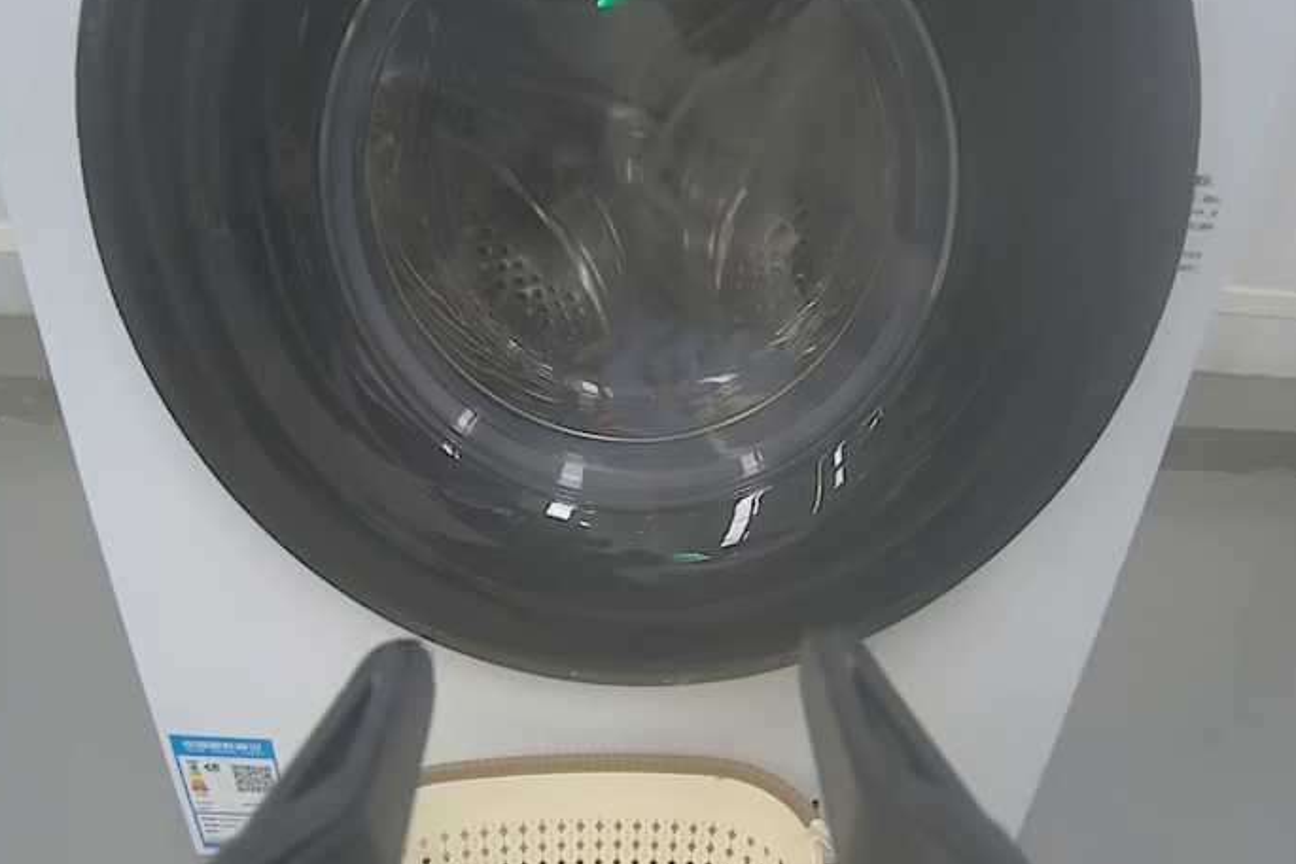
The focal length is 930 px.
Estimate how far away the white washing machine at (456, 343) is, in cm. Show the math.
True span ≈ 55.6 cm
Endpoints: (46, 343), (1196, 343)
Apparent span = 1196 - 46 = 1150 px
Depth = focal length · true span / apparent span = 930 · 55.6 / 1150 = 45.0 cm
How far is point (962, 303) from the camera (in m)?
0.413
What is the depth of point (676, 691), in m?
0.542
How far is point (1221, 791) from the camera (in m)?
0.720
